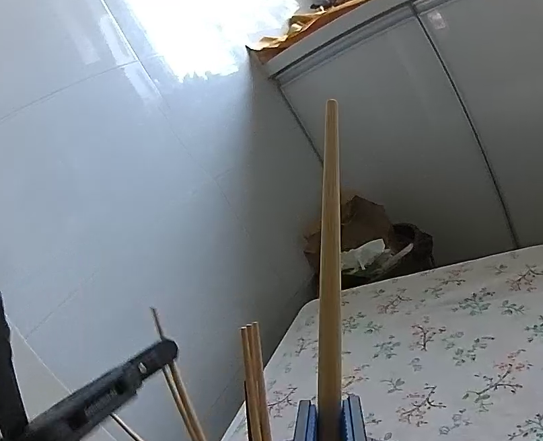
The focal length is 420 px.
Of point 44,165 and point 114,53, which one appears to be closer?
point 44,165

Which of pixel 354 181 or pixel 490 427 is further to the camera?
pixel 354 181

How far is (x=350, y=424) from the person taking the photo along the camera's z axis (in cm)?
9.4

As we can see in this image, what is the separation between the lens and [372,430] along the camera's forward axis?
387 millimetres

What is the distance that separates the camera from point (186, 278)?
0.70 metres

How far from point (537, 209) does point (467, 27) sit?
17.41 inches

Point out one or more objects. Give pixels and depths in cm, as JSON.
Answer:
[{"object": "standing chopsticks", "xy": [253, 379], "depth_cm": 29.1}]

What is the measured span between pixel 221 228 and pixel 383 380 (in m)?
0.44

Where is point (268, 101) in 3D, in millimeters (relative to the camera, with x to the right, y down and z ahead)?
(-14, -294, 1000)

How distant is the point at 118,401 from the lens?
0.658 feet

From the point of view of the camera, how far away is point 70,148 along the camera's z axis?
0.61 meters

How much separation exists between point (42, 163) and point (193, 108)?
34.2 cm

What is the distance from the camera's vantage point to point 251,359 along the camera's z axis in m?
0.29

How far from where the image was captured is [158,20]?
815mm

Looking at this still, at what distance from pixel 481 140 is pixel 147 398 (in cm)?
83.3

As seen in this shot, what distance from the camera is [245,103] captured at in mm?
941

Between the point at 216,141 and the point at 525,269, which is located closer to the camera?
the point at 525,269

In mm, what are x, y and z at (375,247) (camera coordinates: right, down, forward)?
(197, 48, 774)
